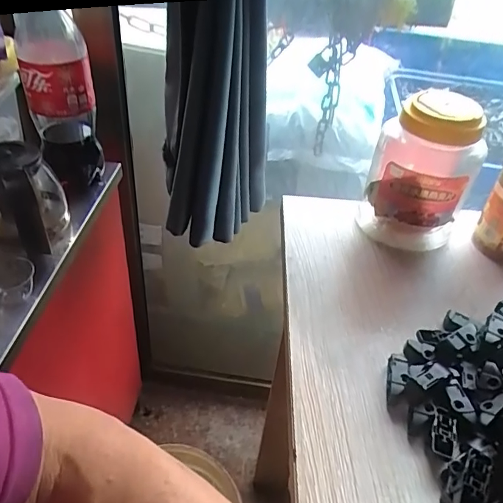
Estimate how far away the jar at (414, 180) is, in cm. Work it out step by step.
Edges: (451, 91), (398, 248)
Real size ~ 19.7 cm
Size in pixels = sqrt((451 - 398)**2 + (248 - 91)**2) = 166 px
Focal length ~ 470 px
Distance from the camera = focal length * real size / size in pixels = 470 * 19.7 / 166 = 55.8 cm
